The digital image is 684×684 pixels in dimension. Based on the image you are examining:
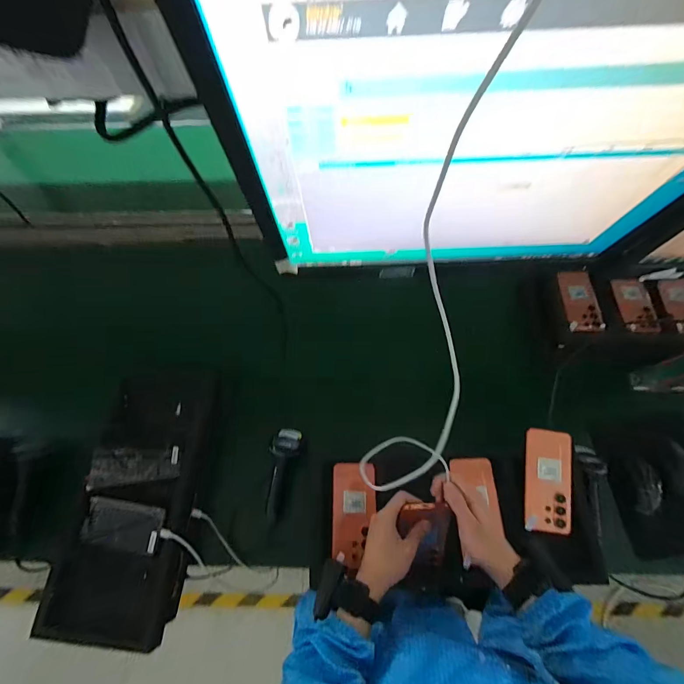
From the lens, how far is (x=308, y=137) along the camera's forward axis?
223 mm

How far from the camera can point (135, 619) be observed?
595 millimetres

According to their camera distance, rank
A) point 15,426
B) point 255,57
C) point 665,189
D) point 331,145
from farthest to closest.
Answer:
1. point 15,426
2. point 665,189
3. point 331,145
4. point 255,57

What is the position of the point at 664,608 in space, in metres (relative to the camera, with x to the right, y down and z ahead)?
(1.014, 0.839, 1.088)

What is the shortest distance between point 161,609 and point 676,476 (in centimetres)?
97.3

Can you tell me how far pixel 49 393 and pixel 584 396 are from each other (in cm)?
121.6

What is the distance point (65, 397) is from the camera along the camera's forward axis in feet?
2.754

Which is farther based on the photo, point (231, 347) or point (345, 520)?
point (231, 347)

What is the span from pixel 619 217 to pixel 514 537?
52.8 cm

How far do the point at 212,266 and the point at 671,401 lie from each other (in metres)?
1.011

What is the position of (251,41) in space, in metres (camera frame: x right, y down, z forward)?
(-0.044, -0.145, 0.167)

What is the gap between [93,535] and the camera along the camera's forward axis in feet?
2.197

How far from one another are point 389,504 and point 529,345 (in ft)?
1.737

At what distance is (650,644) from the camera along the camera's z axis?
106.2 cm

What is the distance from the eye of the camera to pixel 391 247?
0.363 meters

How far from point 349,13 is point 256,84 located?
0.196 ft

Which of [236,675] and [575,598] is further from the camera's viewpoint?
[236,675]

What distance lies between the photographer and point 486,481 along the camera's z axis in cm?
62.6

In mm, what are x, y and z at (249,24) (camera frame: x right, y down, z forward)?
(-43, -147, 160)

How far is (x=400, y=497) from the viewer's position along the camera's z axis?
1.684ft

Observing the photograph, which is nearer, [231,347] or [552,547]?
[552,547]

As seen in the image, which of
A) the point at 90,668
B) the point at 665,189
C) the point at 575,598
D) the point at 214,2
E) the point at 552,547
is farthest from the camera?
the point at 90,668

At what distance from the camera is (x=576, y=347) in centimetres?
77.9
